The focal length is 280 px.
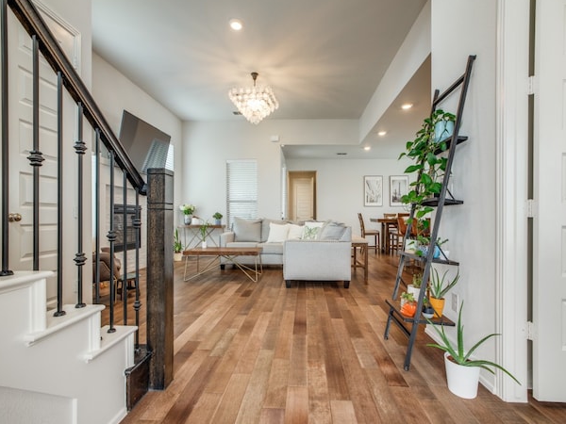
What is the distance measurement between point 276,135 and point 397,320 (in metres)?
5.04

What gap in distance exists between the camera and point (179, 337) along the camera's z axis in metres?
2.16

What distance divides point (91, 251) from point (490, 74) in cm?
329

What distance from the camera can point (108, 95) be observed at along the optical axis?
3.98m

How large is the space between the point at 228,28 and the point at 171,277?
9.87 feet

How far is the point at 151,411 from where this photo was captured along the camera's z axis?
4.39 feet

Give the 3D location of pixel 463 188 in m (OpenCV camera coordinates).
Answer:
(1.18, -0.15, 1.81)

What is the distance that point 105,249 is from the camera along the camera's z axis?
3.58 metres

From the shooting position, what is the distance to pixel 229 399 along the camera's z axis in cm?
142

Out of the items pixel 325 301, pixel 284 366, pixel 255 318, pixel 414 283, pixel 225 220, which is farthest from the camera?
pixel 225 220

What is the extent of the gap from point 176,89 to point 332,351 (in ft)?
15.5

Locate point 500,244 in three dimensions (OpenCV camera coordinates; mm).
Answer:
(1144, 171, 1449)

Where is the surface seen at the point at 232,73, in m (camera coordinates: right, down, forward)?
(-0.77, -2.12, 4.20)

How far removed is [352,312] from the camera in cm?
276

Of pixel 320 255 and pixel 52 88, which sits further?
pixel 320 255

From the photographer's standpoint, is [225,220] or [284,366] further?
[225,220]

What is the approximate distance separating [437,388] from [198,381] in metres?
1.35

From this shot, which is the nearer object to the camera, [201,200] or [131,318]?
[131,318]

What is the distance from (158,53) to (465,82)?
3.69m

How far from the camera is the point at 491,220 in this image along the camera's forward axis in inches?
60.3

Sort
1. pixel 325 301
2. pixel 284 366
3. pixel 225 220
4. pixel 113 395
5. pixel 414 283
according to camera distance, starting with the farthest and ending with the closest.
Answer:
pixel 225 220 → pixel 325 301 → pixel 414 283 → pixel 284 366 → pixel 113 395

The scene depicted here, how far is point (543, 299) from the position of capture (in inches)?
55.0

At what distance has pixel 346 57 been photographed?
12.3 ft
